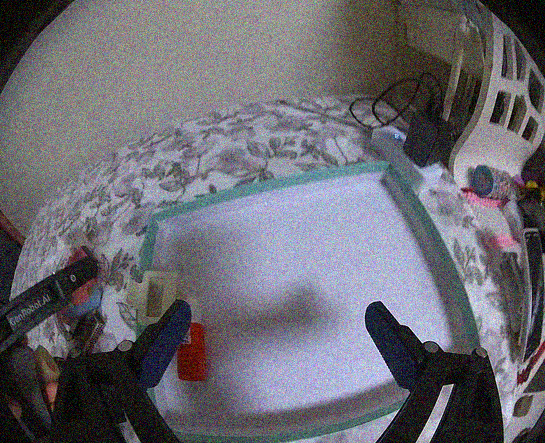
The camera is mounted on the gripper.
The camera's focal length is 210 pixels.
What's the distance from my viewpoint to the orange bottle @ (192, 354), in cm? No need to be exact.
around 14 cm

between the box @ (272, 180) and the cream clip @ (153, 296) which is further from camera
the box

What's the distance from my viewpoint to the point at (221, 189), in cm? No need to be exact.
around 26 cm

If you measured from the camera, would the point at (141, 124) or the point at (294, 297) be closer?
the point at (294, 297)

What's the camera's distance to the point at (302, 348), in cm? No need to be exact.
around 15 cm

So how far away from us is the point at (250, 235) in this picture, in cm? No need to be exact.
around 21 cm

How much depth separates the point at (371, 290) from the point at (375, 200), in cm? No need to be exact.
around 5 cm

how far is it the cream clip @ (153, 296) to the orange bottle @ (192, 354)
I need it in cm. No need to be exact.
around 6 cm

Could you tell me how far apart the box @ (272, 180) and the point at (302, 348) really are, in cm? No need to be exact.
around 16 cm

